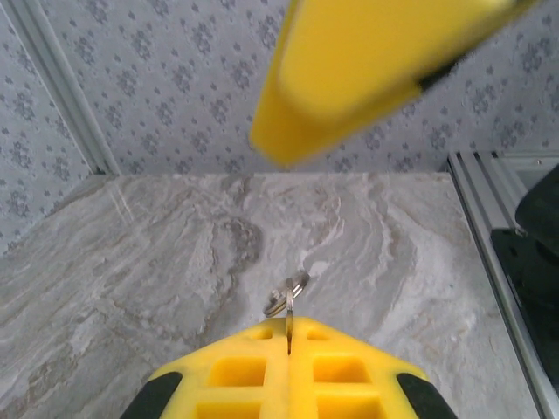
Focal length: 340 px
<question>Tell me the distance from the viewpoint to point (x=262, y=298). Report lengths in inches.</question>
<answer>16.5</answer>
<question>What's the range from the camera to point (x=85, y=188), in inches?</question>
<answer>26.6</answer>
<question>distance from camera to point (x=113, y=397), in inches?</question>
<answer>13.4</answer>
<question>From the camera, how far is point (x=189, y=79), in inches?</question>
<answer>24.8</answer>
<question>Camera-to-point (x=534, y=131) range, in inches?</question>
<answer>22.6</answer>
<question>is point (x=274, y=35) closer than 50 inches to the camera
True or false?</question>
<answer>True</answer>
